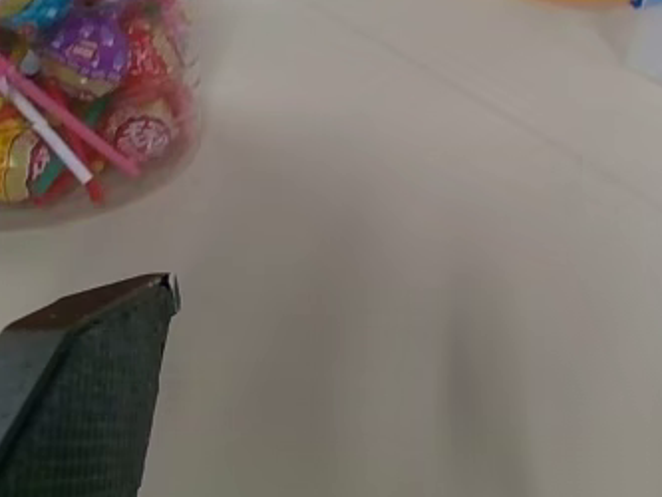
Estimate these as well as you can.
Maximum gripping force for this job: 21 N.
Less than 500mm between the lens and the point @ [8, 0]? Yes
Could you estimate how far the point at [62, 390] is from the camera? About 71mm
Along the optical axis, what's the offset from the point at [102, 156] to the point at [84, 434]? About -198mm
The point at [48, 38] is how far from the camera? About 243mm
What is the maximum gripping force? The maximum gripping force is 21 N.
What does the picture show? A dark gripper finger is over a plain pale surface, with a clear container of colorful wrapped lollipops at the upper left.
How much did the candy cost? Can't tell from the photo.
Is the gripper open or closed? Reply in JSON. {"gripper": "open"}
